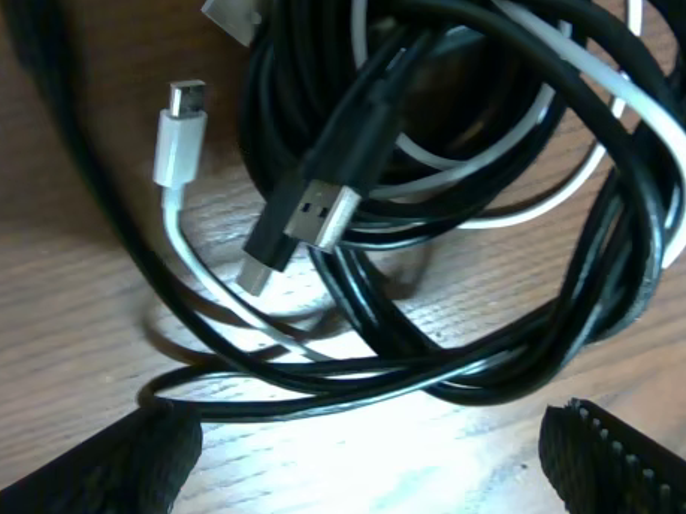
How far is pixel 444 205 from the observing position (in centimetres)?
11.4

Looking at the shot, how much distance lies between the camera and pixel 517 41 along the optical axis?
0.080 meters

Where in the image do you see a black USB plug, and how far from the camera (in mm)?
[307,214], 92 mm

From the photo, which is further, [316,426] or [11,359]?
[316,426]

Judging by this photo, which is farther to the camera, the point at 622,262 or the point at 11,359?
the point at 11,359

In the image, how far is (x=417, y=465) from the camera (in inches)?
6.70

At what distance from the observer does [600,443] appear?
80mm

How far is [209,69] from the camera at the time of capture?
115 mm

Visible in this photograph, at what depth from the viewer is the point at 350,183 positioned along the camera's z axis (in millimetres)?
89

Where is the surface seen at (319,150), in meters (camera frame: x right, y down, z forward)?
(-0.005, -0.021, 0.096)

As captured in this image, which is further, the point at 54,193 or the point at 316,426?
the point at 316,426

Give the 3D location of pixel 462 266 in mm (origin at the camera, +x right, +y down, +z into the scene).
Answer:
(36, 3, 146)

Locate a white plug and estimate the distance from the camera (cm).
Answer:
[184,126], 10.3 cm

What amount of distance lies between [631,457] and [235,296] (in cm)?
9.9

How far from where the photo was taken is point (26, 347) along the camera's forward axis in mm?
130

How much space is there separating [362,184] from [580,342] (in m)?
0.053

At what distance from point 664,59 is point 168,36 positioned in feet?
0.444

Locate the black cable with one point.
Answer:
[519, 166]

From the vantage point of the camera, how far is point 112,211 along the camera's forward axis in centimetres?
12.0
